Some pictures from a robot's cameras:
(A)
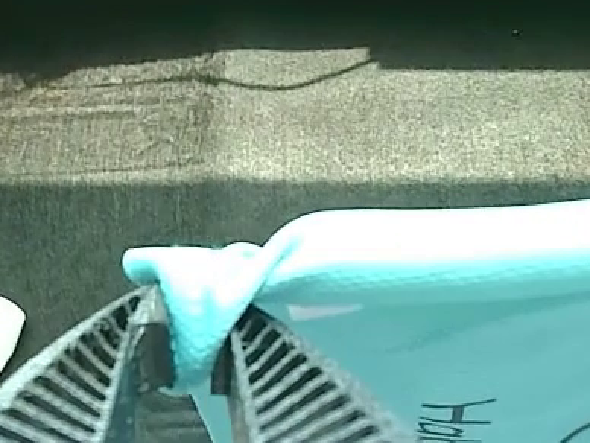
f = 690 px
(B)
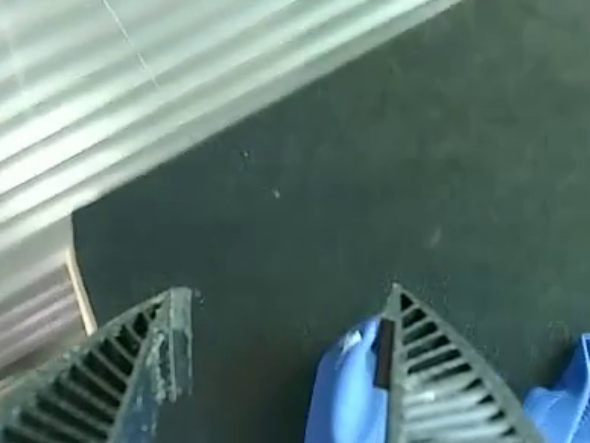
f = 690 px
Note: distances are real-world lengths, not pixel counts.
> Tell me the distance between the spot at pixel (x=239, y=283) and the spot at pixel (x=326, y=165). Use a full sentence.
Taking depth into account, the spot at pixel (x=239, y=283) and the spot at pixel (x=326, y=165) are 71 millimeters apart.
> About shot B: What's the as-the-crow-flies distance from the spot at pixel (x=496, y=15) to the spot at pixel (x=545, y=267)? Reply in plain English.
Straight-line distance, the spot at pixel (x=496, y=15) to the spot at pixel (x=545, y=267): 134 millimeters.
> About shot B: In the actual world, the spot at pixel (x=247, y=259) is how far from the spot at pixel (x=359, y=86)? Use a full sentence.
The spot at pixel (x=247, y=259) and the spot at pixel (x=359, y=86) sit about 106 millimeters from each other.
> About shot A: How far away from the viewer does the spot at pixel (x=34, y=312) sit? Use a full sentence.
The estimated depth of the spot at pixel (x=34, y=312) from the camera is 335 millimeters.
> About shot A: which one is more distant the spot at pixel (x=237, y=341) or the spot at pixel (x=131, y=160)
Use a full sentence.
Ranking the spot at pixel (x=237, y=341) and the spot at pixel (x=131, y=160) by depth, the farther comes out as the spot at pixel (x=131, y=160).
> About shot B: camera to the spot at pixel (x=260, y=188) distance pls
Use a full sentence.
The z-distance from the camera to the spot at pixel (x=260, y=188) is 340 millimeters.
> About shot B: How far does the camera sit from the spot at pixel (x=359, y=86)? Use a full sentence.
Measured from the camera, the spot at pixel (x=359, y=86) is 352 millimeters away.
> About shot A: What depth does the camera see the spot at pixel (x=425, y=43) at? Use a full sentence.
The range from the camera to the spot at pixel (x=425, y=43) is 350 millimeters.
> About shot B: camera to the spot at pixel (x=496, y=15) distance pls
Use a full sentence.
The depth at the spot at pixel (x=496, y=15) is 351 millimeters.
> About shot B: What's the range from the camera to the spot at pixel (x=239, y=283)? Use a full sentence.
Along the camera's viewing axis, the spot at pixel (x=239, y=283) is 321 millimeters out.
